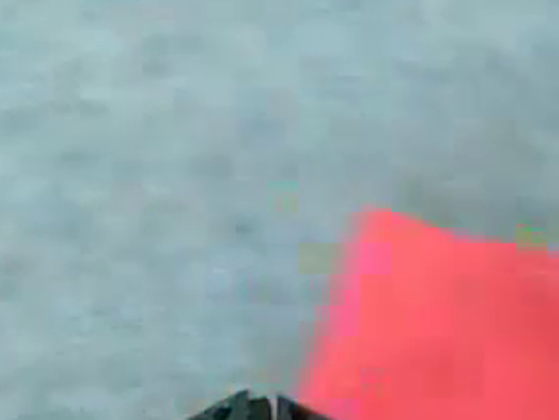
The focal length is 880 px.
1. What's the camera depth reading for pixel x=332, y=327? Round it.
30 centimetres.
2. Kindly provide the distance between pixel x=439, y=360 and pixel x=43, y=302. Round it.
14 centimetres.
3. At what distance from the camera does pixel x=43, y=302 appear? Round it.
32 centimetres.
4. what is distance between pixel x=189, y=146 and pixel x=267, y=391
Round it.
10 centimetres.
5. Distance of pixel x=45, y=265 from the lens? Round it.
33 centimetres.
